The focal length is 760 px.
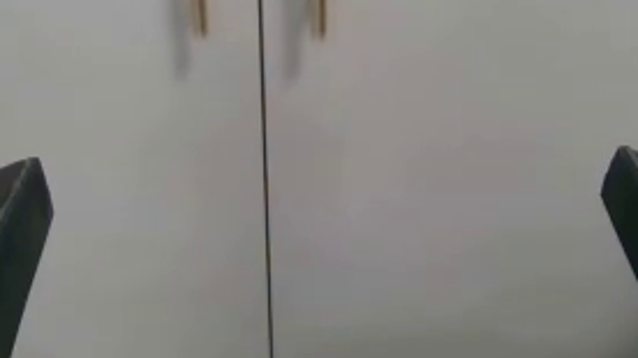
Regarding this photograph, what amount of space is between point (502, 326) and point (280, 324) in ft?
0.716

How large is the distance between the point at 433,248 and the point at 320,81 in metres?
0.198

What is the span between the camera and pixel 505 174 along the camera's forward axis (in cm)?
63.5

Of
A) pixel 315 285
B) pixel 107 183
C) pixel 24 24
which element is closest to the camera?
pixel 24 24

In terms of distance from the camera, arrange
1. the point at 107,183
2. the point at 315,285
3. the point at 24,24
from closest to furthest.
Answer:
the point at 24,24, the point at 107,183, the point at 315,285

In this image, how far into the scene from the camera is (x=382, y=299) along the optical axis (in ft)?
2.351

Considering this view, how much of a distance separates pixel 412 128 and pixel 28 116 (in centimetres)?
30.7

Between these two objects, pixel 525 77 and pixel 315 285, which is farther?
pixel 315 285

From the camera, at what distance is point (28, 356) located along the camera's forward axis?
74.6 centimetres

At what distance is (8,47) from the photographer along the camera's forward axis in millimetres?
553

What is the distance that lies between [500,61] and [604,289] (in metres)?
0.272

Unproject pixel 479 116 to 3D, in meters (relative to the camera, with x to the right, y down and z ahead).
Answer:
(0.125, -0.048, 0.602)

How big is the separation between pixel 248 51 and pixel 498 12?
0.602 ft

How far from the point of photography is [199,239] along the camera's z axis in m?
0.667

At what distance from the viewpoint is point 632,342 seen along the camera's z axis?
2.484ft

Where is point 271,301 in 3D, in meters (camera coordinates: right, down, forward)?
(-0.047, 0.119, 0.716)

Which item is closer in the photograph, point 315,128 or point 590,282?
point 315,128

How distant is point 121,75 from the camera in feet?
1.872

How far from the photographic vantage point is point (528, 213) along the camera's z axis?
658mm

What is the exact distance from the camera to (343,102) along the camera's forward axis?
0.592 meters

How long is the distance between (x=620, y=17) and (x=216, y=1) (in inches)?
11.50

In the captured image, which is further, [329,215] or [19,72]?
[329,215]

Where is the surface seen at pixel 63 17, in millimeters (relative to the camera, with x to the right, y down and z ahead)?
(-188, -118, 542)
